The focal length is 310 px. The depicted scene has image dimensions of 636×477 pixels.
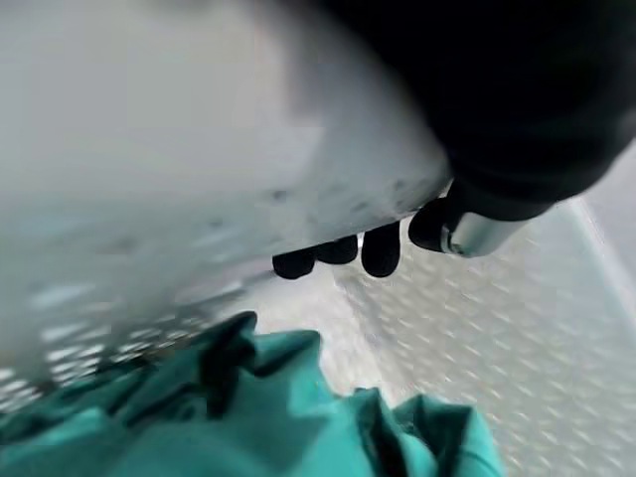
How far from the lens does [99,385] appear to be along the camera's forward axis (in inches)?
5.31

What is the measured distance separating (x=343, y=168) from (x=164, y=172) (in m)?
0.035

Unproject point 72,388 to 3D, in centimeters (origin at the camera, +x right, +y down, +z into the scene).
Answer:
(-10.8, 5.6, 13.3)

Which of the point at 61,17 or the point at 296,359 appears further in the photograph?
the point at 296,359

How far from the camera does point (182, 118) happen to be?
0.137ft

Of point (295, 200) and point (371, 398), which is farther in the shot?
point (371, 398)

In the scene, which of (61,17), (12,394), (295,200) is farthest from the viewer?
(12,394)

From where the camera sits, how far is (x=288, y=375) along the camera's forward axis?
0.455ft

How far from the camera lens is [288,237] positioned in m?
0.087

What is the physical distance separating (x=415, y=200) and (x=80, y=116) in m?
0.079

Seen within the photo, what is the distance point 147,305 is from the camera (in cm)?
8.8

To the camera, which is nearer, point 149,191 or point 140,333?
point 149,191

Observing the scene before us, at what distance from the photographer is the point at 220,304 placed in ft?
0.495

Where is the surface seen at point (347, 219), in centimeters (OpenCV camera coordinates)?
(0.7, -1.1, 9.4)

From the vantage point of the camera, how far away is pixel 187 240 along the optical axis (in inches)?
2.61

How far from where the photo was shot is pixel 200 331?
160 millimetres

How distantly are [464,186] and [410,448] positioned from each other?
0.102 meters

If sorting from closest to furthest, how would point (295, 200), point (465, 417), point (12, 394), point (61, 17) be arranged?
point (61, 17) → point (295, 200) → point (12, 394) → point (465, 417)

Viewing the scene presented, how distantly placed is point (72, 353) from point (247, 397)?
0.063 m

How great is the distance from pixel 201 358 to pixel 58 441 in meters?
0.055

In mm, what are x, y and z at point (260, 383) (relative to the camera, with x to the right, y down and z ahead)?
(-28, 55, 134)

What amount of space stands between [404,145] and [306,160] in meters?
0.023

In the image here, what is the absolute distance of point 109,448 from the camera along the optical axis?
0.110 metres
